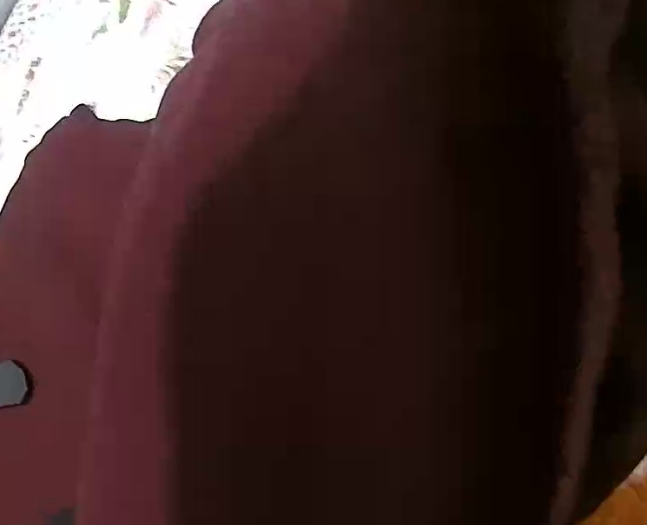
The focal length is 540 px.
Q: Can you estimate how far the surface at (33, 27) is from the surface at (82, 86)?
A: 0.30 meters.
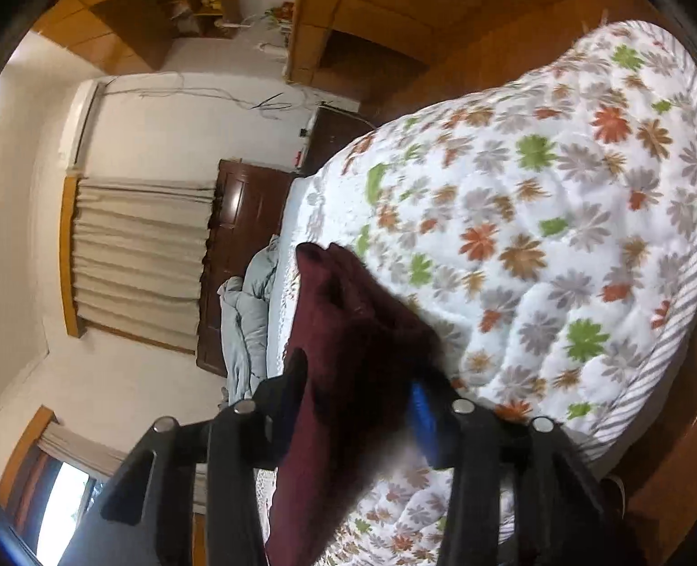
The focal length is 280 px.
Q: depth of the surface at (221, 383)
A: 2.37 meters.
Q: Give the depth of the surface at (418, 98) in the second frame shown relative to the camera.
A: 1.27 meters.
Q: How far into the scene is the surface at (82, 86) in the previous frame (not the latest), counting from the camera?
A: 0.57 meters.
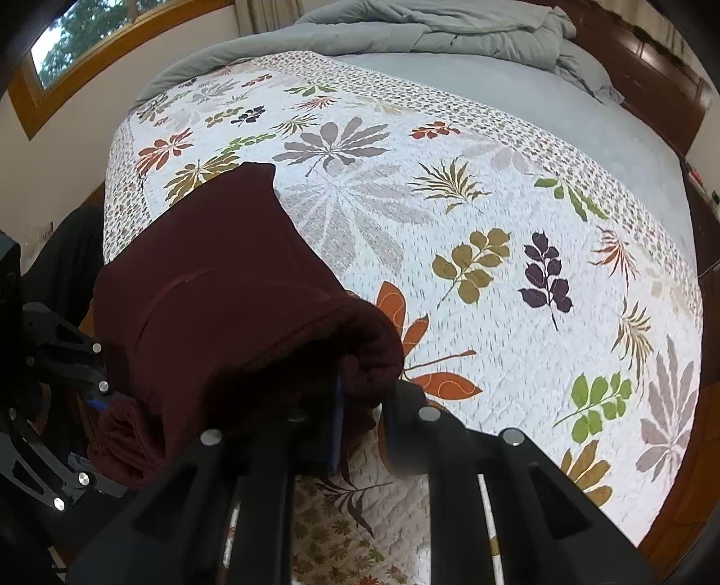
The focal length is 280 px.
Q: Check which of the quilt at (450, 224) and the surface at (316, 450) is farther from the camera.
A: The quilt at (450, 224).
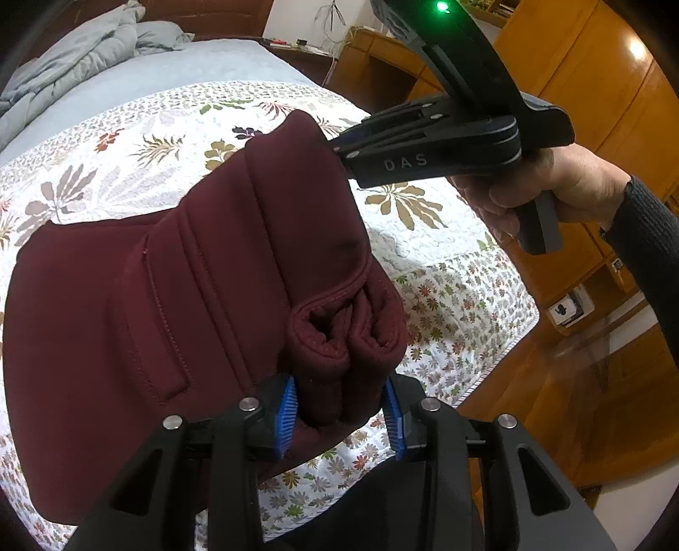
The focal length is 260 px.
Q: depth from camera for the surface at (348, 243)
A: 0.12 meters.
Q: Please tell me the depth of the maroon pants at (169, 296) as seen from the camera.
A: 0.14 meters.
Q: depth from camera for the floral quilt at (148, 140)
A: 0.28 meters.
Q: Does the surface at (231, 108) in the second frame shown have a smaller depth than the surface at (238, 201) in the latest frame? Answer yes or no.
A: No.
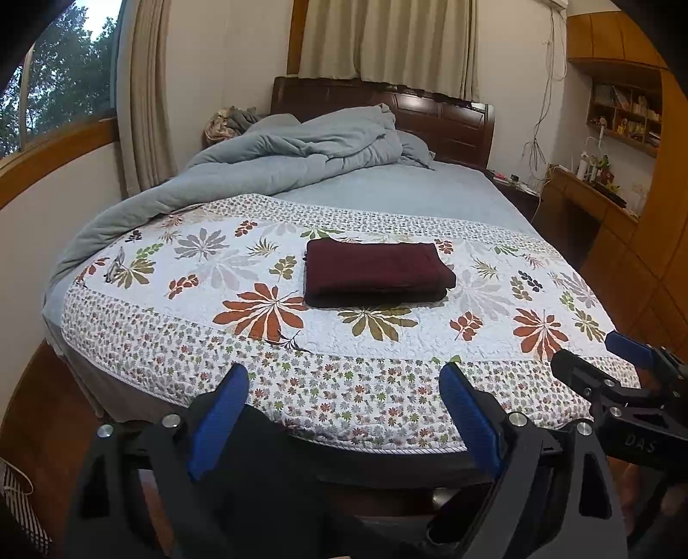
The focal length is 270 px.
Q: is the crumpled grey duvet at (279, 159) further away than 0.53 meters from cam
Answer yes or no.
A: Yes.
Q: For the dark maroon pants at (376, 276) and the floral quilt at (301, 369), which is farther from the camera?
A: The dark maroon pants.
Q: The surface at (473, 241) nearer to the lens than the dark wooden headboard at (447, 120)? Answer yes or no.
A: Yes.
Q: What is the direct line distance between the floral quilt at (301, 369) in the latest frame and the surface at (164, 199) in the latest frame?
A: 0.76 meters.
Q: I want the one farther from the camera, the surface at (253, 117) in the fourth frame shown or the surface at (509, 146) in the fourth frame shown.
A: The surface at (253, 117) in the fourth frame shown.
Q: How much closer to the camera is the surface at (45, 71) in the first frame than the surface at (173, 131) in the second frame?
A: 1.00 meters.
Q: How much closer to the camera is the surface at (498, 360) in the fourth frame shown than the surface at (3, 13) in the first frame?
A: 0.42 meters.
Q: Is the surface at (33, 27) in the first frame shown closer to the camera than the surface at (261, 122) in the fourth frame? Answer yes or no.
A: No.
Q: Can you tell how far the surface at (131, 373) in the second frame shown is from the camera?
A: 2.03 meters.
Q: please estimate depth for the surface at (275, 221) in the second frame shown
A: 1.97 meters.
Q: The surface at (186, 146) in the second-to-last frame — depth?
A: 0.29 meters.
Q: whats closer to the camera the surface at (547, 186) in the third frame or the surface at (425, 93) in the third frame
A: The surface at (547, 186) in the third frame.
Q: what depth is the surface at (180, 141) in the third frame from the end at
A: 0.44 meters.
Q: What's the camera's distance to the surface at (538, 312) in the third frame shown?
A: 0.22 meters.
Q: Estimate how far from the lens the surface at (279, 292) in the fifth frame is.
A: 0.53 meters.
